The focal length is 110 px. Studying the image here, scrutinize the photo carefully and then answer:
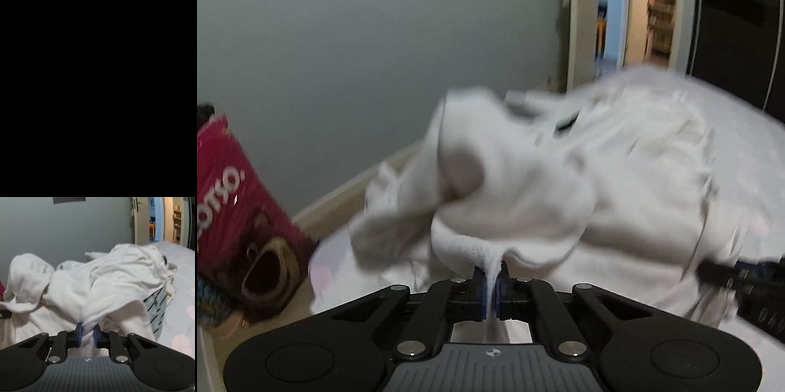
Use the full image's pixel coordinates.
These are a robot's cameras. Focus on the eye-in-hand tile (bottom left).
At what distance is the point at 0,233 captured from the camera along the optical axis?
690 mm

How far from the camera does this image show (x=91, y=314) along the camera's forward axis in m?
0.142

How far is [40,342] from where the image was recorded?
0.070 meters

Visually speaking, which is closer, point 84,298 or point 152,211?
point 84,298

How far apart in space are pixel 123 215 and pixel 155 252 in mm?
1649

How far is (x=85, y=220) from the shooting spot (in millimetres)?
1215

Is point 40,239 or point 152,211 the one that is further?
point 152,211

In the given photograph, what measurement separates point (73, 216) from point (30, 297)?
130.5 cm

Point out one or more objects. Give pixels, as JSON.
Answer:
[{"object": "bed", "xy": [190, 290]}]

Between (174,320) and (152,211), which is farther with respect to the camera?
(152,211)

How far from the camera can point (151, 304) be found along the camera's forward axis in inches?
10.62

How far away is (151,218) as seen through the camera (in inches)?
110.33

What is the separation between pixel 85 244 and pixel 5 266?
1.000 meters

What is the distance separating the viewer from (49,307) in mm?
204

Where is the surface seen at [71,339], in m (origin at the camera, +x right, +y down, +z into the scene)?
(-0.021, 0.036, 0.086)

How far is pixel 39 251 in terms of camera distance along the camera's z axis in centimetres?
107.7

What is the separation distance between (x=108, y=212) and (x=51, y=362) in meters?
1.774

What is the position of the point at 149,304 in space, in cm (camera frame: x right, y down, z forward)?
(13.2, 2.5, 26.8)
